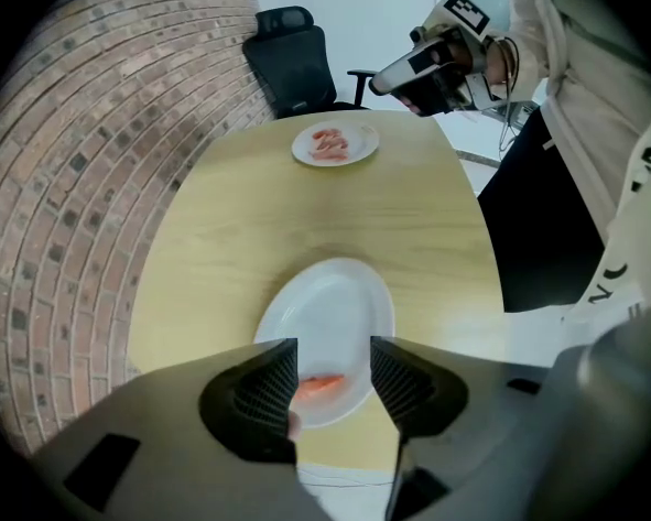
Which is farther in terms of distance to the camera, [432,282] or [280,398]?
[432,282]

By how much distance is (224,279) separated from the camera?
204 mm

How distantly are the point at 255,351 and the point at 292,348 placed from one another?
2.5cm

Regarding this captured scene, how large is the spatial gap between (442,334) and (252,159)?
41.6 cm

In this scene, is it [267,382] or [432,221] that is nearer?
[267,382]

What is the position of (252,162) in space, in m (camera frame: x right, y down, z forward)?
(-0.146, -0.194, 0.284)

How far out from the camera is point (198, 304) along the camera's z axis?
0.652ft

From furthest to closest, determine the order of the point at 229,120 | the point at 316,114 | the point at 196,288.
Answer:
the point at 229,120, the point at 316,114, the point at 196,288

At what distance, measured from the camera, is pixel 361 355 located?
145mm

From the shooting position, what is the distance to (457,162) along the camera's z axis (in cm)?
20.7

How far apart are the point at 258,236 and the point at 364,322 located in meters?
0.17

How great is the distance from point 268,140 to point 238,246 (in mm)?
262

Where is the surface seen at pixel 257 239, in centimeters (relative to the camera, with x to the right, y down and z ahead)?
(-9.3, -2.8, 21.5)

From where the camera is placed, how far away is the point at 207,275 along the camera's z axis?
0.21 m

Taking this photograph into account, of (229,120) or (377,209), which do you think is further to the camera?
(229,120)

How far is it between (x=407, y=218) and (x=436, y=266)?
68 millimetres

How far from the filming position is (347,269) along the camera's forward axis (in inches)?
6.51

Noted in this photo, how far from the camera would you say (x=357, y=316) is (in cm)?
15.8

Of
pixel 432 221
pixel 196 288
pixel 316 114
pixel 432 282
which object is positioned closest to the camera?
pixel 432 282

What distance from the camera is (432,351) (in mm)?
63

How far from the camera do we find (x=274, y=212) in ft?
0.74

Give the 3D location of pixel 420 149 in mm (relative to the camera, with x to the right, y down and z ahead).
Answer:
(164, -194, 228)

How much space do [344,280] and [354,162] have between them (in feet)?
0.59
